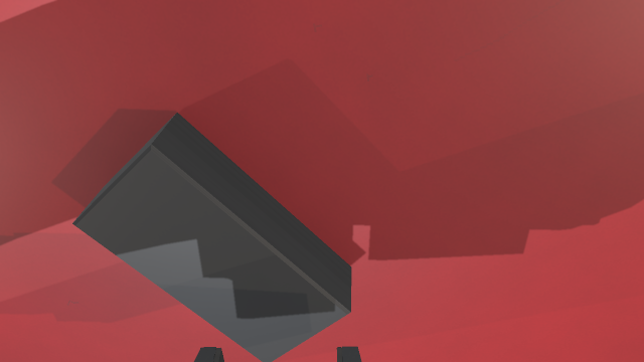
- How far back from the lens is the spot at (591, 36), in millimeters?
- Around 129 millimeters.
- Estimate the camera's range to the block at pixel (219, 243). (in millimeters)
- Around 142 millimeters.
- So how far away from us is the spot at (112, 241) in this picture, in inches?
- Around 6 inches.
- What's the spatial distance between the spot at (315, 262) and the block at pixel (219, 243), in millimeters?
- Around 31 millimeters.
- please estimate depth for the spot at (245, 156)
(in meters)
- Around 0.15 meters.
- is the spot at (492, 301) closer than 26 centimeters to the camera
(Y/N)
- Y.
